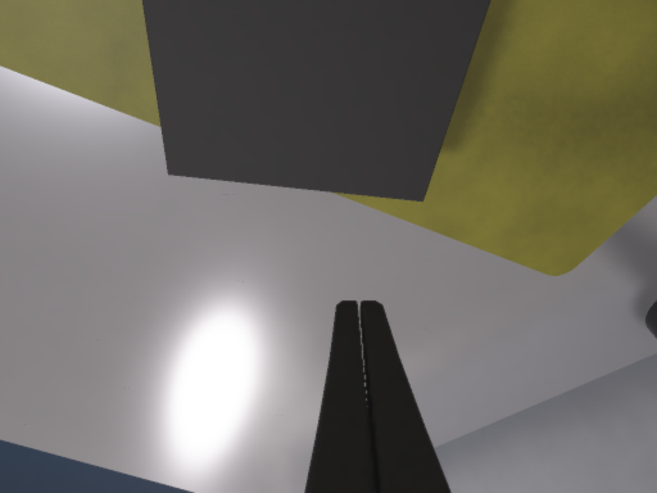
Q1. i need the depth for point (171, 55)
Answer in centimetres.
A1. 15

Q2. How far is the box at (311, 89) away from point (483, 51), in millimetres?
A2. 113

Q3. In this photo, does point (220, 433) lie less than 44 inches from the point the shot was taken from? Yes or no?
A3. Yes

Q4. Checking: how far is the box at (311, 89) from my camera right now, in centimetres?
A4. 16

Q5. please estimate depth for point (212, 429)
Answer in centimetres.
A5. 46

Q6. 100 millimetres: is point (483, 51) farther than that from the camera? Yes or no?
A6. Yes

